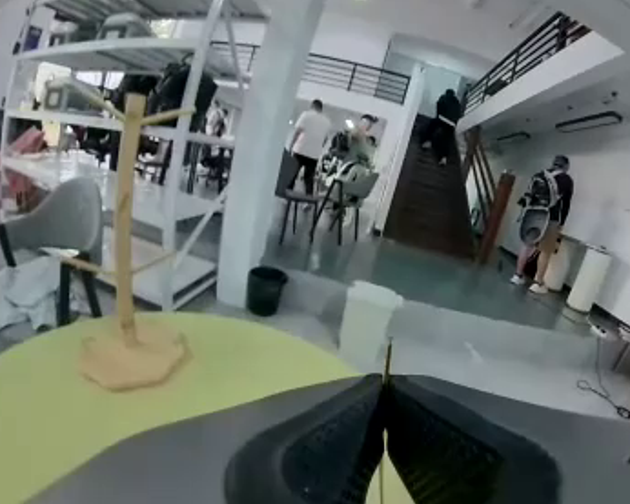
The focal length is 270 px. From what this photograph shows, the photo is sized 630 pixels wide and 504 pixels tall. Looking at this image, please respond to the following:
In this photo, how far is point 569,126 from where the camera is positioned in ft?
8.092

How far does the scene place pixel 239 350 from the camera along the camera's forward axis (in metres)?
0.447

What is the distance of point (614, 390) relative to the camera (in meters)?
1.238

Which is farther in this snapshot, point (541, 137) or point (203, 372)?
point (541, 137)

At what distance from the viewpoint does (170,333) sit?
430 mm

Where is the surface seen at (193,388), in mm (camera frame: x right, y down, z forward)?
(-170, 183, 356)

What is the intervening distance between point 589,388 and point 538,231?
1.780m

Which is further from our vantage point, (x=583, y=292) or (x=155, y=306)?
(x=583, y=292)

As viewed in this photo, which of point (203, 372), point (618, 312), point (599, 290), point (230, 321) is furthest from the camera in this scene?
point (599, 290)

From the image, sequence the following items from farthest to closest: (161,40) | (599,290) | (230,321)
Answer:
(599,290)
(161,40)
(230,321)

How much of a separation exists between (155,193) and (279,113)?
962mm

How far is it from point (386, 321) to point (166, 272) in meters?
1.197

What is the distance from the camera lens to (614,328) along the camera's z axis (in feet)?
5.469

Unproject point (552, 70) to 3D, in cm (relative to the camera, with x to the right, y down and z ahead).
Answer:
(252.4, -206.4, 195.0)

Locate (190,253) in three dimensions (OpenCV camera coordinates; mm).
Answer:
(-920, 18, 2027)

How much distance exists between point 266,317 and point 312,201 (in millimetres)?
1068

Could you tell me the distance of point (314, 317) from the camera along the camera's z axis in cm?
192.7

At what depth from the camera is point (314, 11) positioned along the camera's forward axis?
1372 millimetres

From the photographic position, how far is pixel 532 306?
6.626 feet

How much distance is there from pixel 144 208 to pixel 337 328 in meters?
1.378

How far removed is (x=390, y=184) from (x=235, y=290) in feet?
7.348

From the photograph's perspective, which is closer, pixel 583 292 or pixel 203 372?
pixel 203 372

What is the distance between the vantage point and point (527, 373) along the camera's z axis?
4.938 feet
